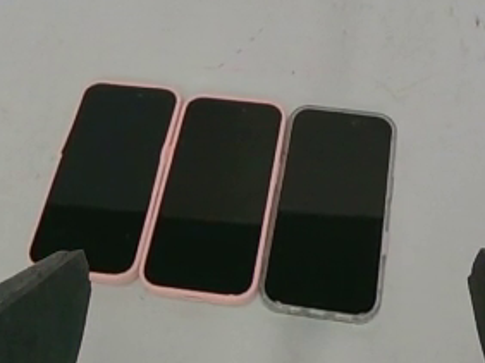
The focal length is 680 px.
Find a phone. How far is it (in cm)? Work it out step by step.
Pixel: (215, 196)
Opposite edges: (163, 189), (268, 207)
Span in pixels = √((268 - 163)² + (207 - 189)²) = 107 px
Real span ≈ 7.2 cm
Depth = focal length × real span / span in pixels = 680 × 7.2 / 107 = 45.8 cm
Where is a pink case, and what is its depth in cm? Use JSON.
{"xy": [155, 288], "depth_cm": 42.2}
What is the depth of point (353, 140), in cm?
46.8
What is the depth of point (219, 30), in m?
0.531
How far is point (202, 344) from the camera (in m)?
0.410
